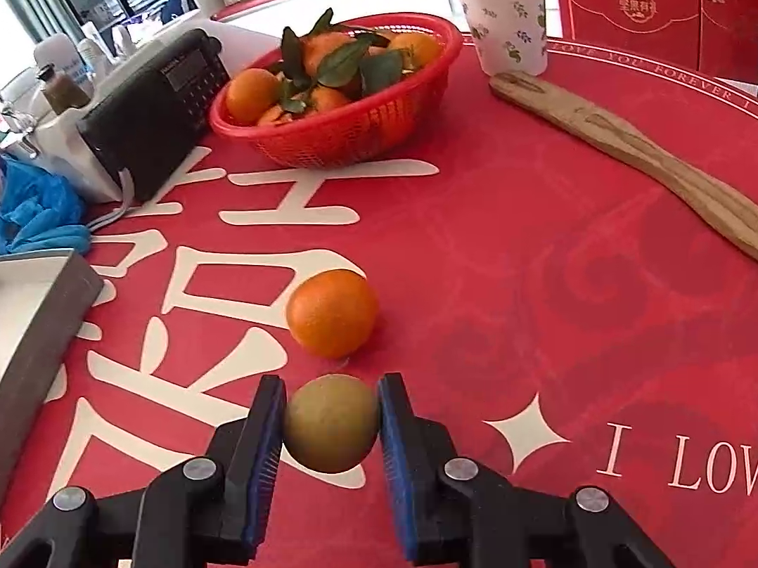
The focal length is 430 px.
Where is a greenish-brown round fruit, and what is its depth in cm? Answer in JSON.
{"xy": [332, 415], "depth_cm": 10.5}
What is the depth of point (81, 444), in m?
0.19
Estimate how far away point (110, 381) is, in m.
0.21
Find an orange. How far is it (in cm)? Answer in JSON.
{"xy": [332, 310], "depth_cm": 15.3}
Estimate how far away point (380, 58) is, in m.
0.21
